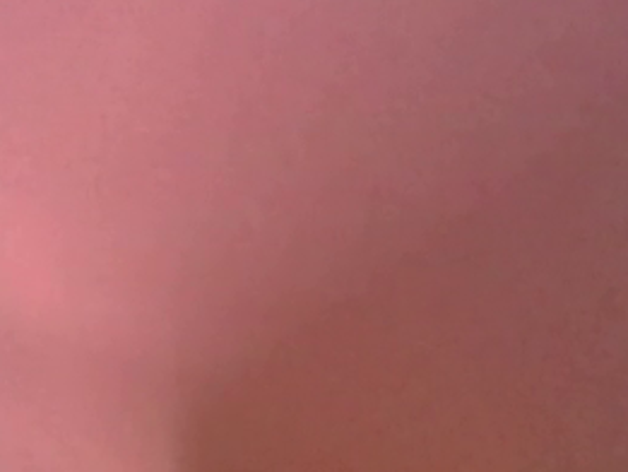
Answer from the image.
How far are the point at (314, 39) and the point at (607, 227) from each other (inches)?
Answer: 0.8 in
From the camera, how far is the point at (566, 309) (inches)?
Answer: 2.3 in
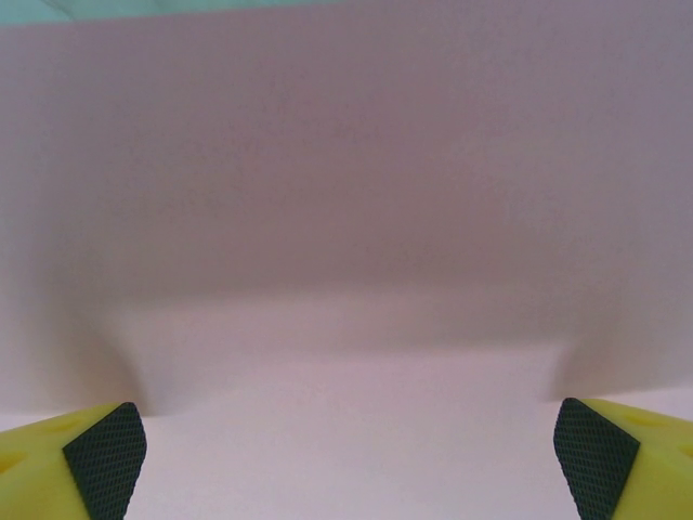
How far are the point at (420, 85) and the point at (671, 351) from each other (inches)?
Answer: 3.3 in
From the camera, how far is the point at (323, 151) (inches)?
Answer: 2.9 in
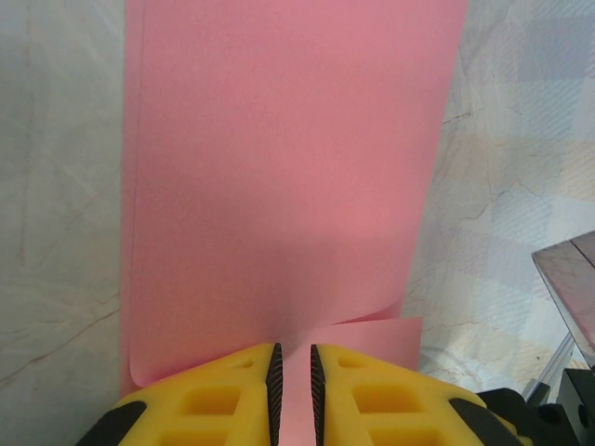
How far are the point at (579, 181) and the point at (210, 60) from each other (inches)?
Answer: 14.6 in
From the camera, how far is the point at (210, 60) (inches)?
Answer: 2.6 in
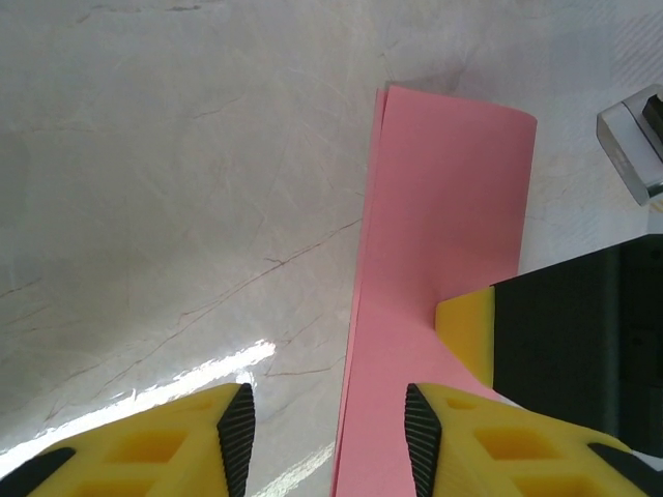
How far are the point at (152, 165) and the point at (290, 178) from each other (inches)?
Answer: 1.8 in
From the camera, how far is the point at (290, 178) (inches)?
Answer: 5.5 in
